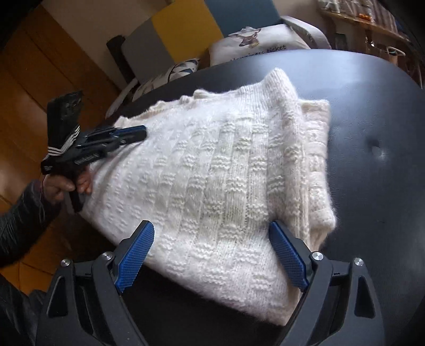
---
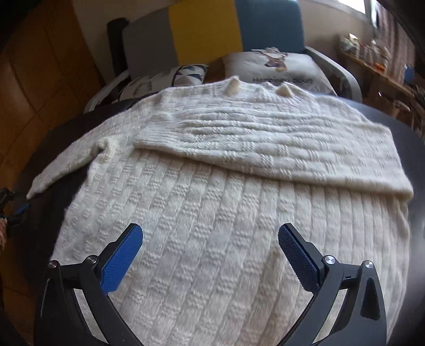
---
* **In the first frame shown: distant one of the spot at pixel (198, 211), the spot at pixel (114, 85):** spot at pixel (114, 85)
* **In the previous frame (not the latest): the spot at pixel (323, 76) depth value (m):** 0.19
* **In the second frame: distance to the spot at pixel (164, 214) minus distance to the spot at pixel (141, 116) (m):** -0.12
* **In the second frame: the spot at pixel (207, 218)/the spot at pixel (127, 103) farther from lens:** spot at pixel (127, 103)
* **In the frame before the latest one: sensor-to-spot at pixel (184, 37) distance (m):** 0.74
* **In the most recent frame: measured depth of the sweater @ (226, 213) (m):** 0.13
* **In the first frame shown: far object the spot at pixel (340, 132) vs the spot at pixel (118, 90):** spot at pixel (118, 90)
